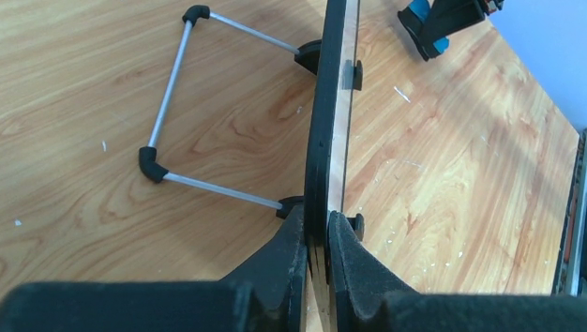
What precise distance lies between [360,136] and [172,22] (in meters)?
0.194

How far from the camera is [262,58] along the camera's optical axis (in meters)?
0.365

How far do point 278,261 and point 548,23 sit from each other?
33.92 inches

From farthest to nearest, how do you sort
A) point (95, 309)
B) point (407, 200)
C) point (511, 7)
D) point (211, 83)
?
1. point (511, 7)
2. point (407, 200)
3. point (211, 83)
4. point (95, 309)

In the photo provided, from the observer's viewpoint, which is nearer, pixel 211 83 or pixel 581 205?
pixel 211 83

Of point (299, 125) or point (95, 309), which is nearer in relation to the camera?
point (95, 309)

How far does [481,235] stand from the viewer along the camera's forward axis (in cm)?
42.8

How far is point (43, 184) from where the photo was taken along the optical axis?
235 mm

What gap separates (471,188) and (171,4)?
0.363 metres

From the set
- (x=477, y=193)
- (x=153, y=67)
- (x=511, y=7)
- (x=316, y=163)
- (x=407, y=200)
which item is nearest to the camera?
(x=316, y=163)

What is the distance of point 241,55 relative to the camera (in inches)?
13.88

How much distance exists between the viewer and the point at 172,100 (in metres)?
0.300

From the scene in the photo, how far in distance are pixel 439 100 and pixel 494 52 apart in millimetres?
250

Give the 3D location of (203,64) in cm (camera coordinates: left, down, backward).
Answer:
(7.1, -8.1, -32.8)

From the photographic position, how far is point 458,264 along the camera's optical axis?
389 mm

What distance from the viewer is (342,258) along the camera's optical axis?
9.4 cm

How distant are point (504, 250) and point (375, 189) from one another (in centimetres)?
19.2

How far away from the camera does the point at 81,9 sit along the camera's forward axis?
0.957ft

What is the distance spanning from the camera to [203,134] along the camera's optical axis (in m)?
0.302

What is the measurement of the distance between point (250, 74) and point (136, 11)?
98mm

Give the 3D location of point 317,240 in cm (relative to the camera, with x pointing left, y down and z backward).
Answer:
(-0.7, 2.1, -11.4)

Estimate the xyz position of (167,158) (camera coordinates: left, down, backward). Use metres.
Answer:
(0.085, -0.005, -0.280)

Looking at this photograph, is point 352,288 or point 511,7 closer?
point 352,288
